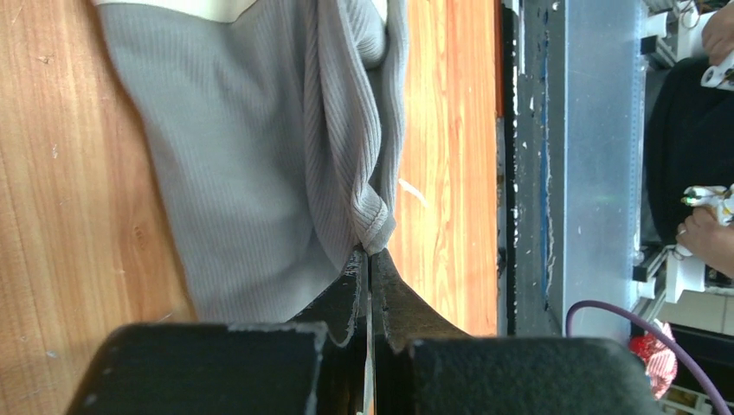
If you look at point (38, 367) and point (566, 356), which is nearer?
point (566, 356)

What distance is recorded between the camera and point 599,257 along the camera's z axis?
0.56 meters

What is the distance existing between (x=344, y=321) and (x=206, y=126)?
101 mm

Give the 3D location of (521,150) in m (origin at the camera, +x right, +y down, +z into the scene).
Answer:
(0.139, -0.058, 0.352)

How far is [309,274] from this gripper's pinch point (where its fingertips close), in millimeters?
35

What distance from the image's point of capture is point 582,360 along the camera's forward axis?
33mm

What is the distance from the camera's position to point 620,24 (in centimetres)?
57.1

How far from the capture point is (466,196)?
28.7cm

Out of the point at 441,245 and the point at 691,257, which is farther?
the point at 691,257

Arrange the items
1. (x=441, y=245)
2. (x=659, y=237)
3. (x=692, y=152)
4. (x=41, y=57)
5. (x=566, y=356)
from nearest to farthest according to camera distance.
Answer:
(x=566, y=356), (x=41, y=57), (x=441, y=245), (x=692, y=152), (x=659, y=237)

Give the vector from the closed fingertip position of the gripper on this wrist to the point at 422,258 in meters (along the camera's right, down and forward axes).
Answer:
(0.034, 0.014, 0.103)

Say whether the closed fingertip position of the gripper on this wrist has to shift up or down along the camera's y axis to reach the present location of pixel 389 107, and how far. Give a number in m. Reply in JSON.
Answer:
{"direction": "up", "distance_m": 0.058}

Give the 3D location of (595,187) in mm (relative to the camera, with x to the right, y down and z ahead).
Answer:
(310, -34, 520)

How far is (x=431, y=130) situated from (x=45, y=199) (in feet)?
0.66

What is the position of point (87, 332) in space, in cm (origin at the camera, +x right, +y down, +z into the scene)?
(-9.6, 4.1, 12.4)

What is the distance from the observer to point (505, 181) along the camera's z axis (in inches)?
14.19

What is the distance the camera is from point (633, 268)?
0.74 metres

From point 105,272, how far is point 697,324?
172.09 inches

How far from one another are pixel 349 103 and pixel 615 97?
1.975 ft

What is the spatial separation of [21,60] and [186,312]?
9.7 centimetres

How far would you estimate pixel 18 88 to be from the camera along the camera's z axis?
0.357 ft

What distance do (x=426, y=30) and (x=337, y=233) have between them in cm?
16.2

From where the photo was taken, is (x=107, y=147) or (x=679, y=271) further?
(x=679, y=271)

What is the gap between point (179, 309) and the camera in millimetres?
144

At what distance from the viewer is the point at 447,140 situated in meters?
0.26

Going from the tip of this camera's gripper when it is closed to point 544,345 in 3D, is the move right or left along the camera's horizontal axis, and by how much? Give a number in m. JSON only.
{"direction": "right", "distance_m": 0.017}

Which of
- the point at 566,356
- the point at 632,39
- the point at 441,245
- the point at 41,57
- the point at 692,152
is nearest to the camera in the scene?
the point at 566,356
